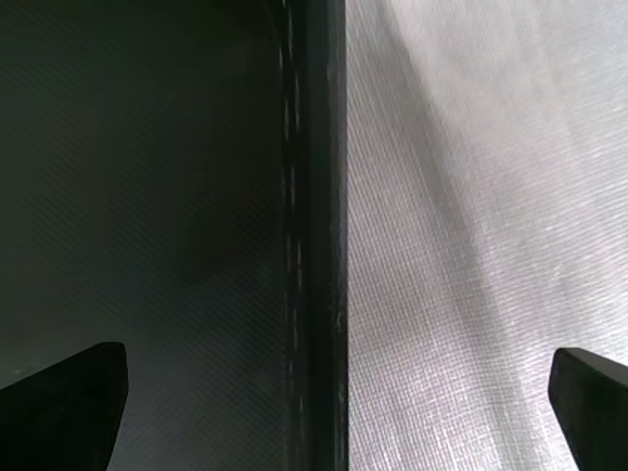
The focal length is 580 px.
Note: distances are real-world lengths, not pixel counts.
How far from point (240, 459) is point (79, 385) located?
5.7 centimetres

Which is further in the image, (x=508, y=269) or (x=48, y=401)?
(x=508, y=269)

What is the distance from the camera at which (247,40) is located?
4.86 inches

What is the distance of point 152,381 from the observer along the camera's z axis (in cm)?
12.7

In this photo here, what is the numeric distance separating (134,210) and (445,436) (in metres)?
0.088

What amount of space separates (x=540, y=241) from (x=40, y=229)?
111 millimetres

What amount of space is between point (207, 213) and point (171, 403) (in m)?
0.044

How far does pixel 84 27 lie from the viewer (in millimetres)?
122

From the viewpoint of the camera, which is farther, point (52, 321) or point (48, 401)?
point (52, 321)

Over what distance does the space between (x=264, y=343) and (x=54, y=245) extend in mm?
51

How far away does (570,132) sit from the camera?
12.9 centimetres

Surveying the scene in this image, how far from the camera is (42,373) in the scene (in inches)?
3.39

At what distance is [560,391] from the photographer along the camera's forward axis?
0.342 ft

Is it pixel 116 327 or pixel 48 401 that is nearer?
pixel 48 401

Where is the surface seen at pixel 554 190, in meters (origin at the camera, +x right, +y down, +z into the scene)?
(0.053, -0.010, 0.130)

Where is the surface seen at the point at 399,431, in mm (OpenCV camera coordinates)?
(20, 45, 131)

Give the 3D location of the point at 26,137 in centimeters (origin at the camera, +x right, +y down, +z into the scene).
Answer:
(-6.3, -2.1, 12.3)

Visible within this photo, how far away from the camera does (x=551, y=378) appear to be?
0.108 meters

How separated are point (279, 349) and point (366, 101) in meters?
0.058

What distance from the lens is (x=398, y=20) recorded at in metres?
0.126

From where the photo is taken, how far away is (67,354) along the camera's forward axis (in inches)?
4.96
